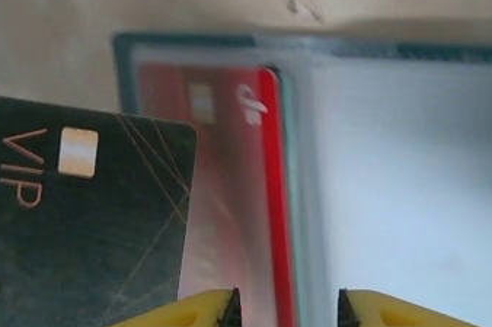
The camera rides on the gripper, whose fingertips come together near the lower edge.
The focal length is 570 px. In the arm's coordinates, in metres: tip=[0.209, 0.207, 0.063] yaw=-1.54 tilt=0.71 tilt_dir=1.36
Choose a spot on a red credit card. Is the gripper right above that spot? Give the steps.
Red credit card: pixel (236, 247)
Spot straight below the gripper: (417, 217)
Gap right in the picture ≈ -0.056 m
Gap up in the picture ≈ -0.029 m
Picture right, in the arm's axes = (cos(yaw), sin(yaw)) = (cos(-1.54), sin(-1.54)) = (0.031, -1.000)
Picture up, in the arm's axes = (-sin(yaw), cos(yaw)) = (1.000, 0.031)
Move = gap right × picture right + gap up × picture up = -0.056 × (0.031, -1.000) + (-0.029) × (1.000, 0.031) = (-0.031, 0.055) m
Target = tip + move = (0.209, 0.207) + (-0.031, 0.055) = (0.178, 0.262) m
Length of the move = √((-0.031)² + 0.055²) = 0.063 m
Lined up (within 0.02 m)? 0.063 ≥ 0.02, so no
